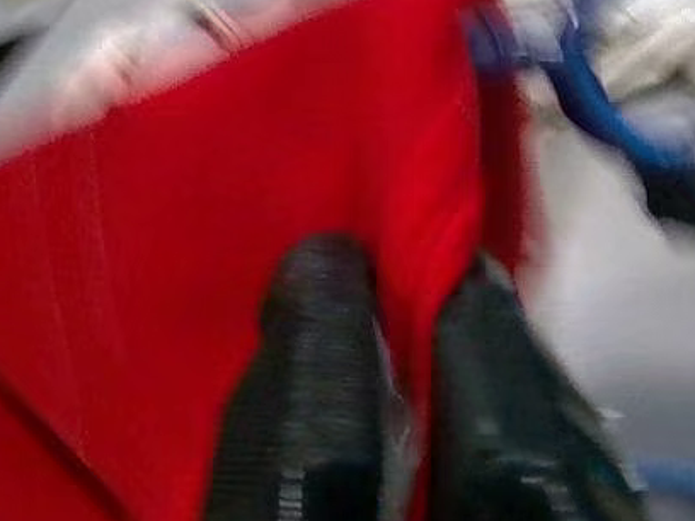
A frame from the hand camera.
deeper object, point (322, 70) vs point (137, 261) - point (137, 261)
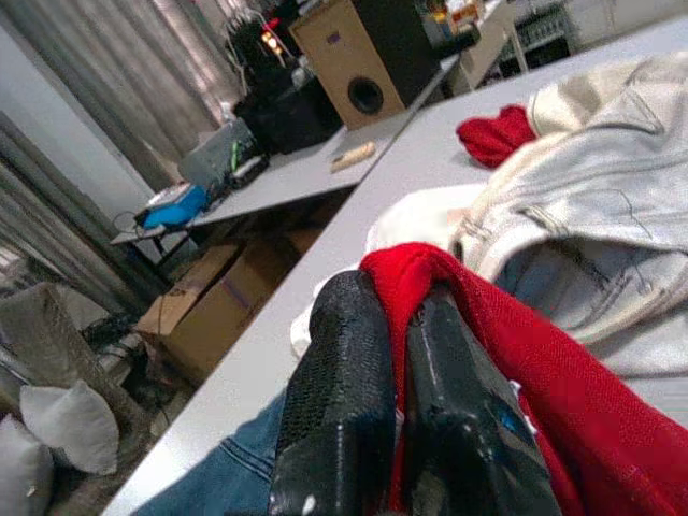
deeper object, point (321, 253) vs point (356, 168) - point (356, 168)
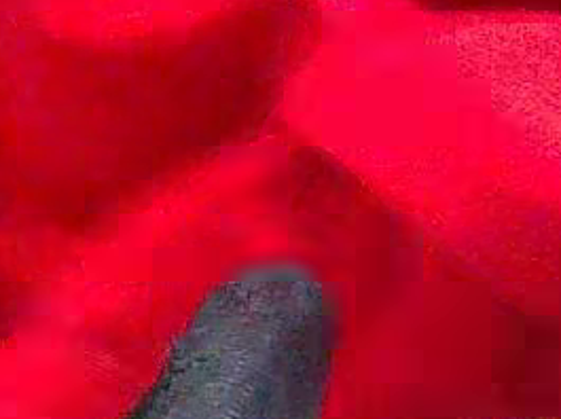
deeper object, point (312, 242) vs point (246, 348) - point (312, 242)
